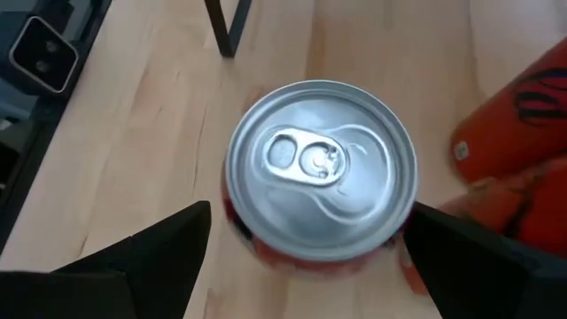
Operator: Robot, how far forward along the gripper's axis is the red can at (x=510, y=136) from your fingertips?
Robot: 5.6 centimeters
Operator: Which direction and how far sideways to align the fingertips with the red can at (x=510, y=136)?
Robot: Right 11.7 centimeters
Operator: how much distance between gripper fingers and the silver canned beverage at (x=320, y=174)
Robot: 2.7 centimeters
